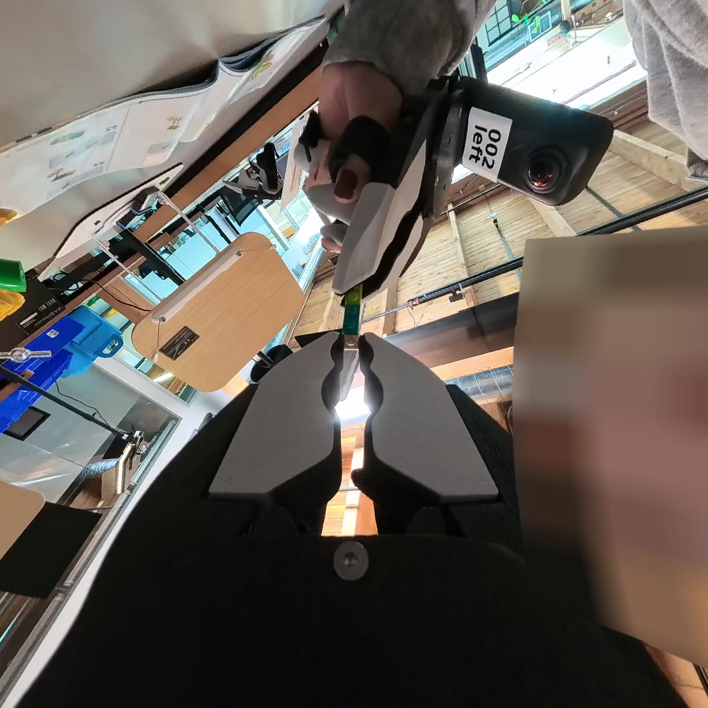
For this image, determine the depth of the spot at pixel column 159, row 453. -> around 368.1 cm
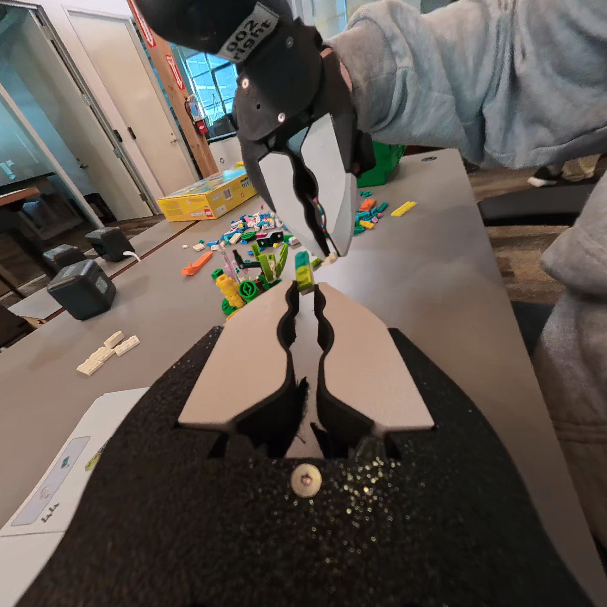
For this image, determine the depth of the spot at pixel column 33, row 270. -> around 317.1 cm
